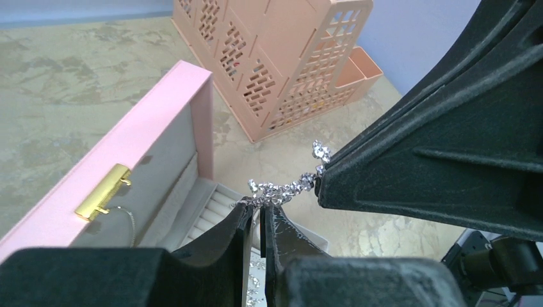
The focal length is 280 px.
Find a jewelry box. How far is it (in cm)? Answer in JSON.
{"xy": [134, 137], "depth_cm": 16.2}
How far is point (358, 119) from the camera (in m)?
0.628
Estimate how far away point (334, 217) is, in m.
0.478
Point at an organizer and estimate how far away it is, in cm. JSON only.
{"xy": [275, 57], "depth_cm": 36.6}
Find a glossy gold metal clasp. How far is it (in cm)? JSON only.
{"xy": [102, 192], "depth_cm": 13.8}
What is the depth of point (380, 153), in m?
0.092
